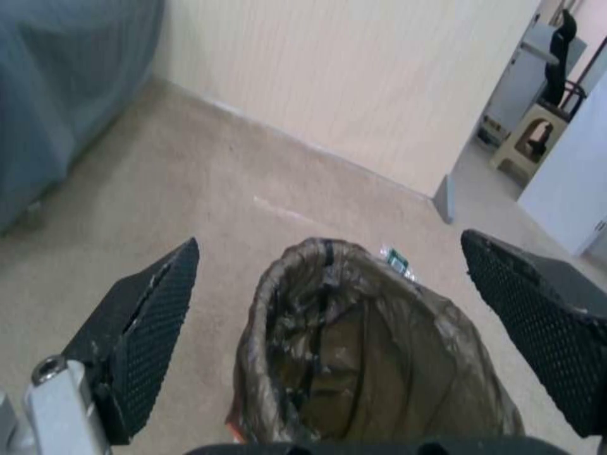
The surface at (569,239) has a depth from the camera of 163.8 cm.
Comparing the surface at (81,220) and the surface at (428,204), the smaller distance from the camera belongs to the surface at (81,220).
The range from the camera to the surface at (559,215) is 167.7 cm.
The surface at (81,220) and the surface at (357,231) sit about 69.1 cm from each other.
The estimated depth of the surface at (276,84) from the camera is 113.7 cm.
The surface at (117,188) sits 67.5 cm from the camera.
From the viewpoint of this photo, the surface at (357,231) is 94.8 cm away.
